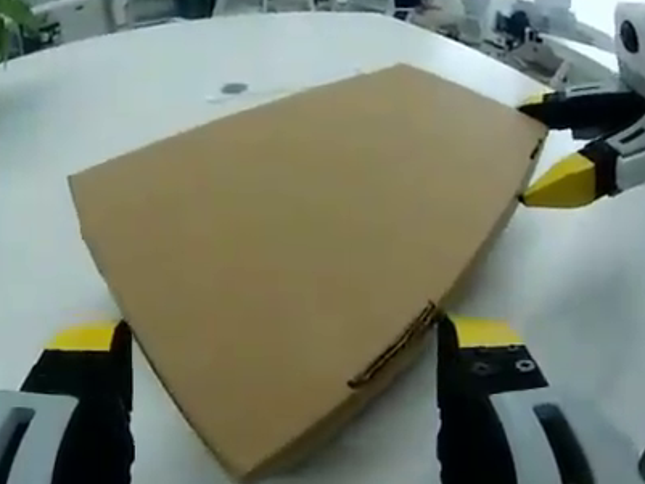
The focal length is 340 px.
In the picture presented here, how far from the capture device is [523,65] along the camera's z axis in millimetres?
3144

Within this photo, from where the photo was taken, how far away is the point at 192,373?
8.4cm

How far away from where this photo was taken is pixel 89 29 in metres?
1.965

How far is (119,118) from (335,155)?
33.3 centimetres

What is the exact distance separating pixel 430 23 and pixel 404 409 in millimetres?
3463

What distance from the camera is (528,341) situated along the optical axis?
0.198 metres

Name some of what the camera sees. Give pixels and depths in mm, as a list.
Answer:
- shut brown cardboard shoe box (295, 221): 127 mm

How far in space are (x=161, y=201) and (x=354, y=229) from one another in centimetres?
7.7

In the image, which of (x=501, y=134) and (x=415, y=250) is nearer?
(x=415, y=250)

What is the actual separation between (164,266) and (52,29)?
3936 mm

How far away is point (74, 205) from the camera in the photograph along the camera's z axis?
0.390ft

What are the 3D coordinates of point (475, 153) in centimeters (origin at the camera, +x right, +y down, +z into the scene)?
(8.8, -4.6, 17.6)

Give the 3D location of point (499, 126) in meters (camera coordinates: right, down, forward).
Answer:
(0.126, -0.073, 0.205)

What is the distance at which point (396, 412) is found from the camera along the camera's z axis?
0.168 meters

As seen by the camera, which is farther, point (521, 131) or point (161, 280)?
point (521, 131)

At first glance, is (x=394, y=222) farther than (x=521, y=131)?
No

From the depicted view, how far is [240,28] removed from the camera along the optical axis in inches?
27.02

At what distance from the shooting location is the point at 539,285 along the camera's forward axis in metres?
0.231
